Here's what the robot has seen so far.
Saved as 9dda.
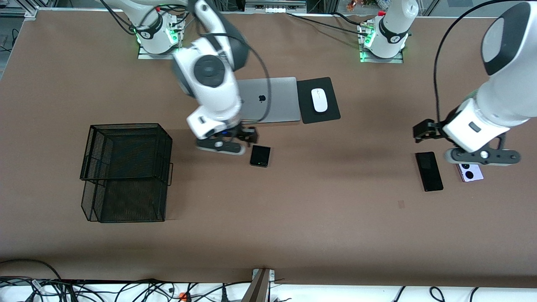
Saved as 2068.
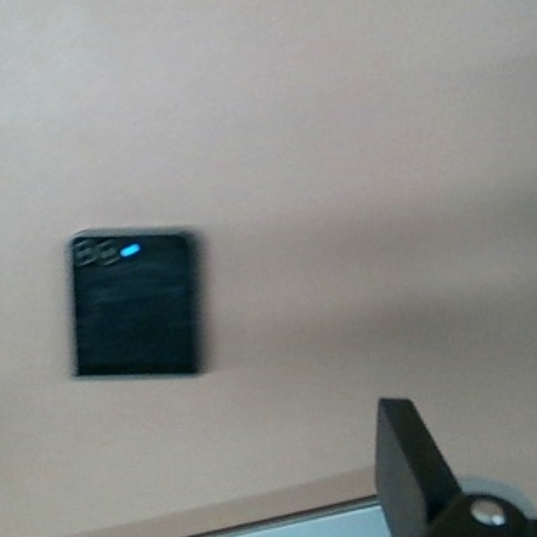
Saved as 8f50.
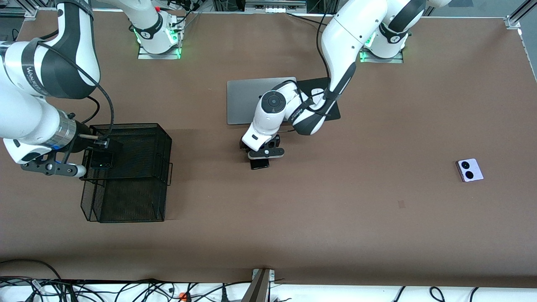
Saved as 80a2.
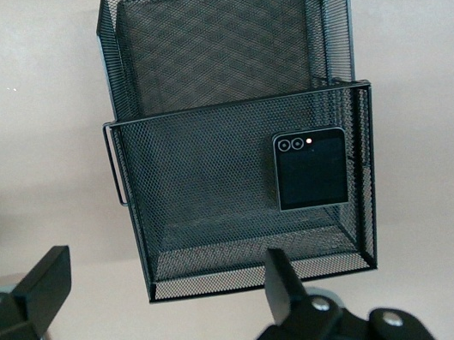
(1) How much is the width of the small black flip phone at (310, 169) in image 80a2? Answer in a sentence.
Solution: The physical width of the small black flip phone at (310, 169) in image 80a2 comes out to 7.0 cm.
